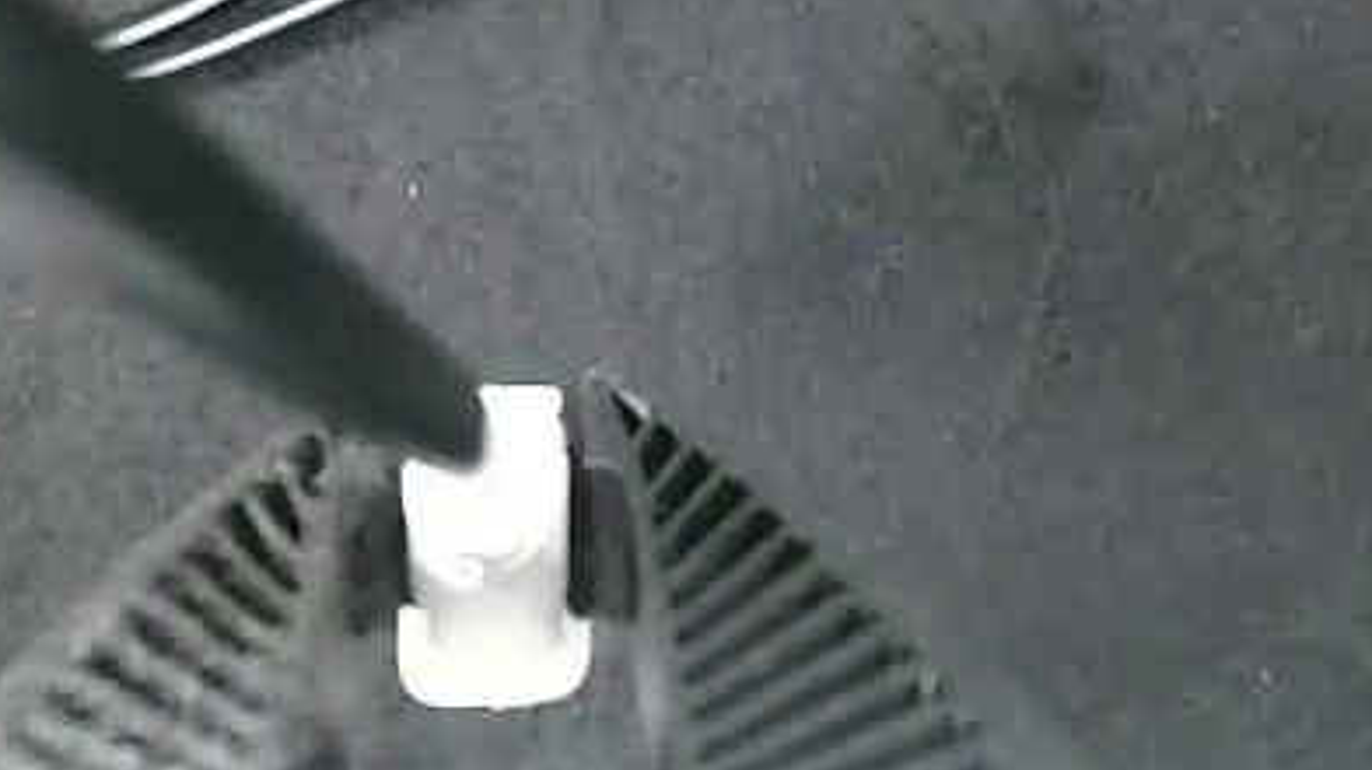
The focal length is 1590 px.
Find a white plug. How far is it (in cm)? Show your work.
Location: (484, 579)
Opposite edges: (407, 547), (568, 547)
Span in the image = 568 - 407 = 161 px
Actual span ~ 1.2 cm
Depth = focal length * actual span / span in the image = 1590 * 1.2 / 161 = 11.9 cm
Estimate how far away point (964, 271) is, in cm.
17.8
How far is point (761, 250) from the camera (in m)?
0.183
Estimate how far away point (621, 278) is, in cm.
18.6
